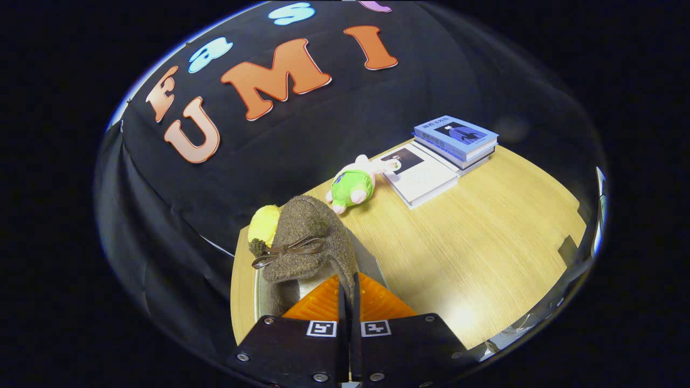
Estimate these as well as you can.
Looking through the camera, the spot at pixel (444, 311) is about 0.22 m away.
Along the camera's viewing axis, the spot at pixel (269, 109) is 0.52 m out.
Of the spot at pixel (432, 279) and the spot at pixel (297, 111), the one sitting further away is the spot at pixel (297, 111).
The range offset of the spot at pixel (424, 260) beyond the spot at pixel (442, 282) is 0.05 m.
